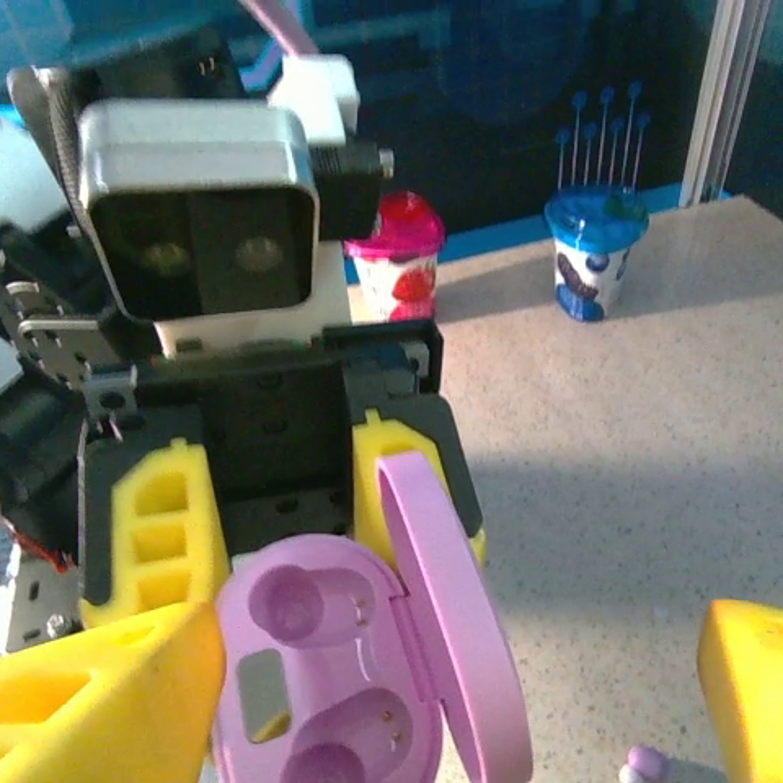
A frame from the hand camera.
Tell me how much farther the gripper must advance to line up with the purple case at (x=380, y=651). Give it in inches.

0.7 inches.

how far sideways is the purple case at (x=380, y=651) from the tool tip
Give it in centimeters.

Left: 1.5 centimeters.

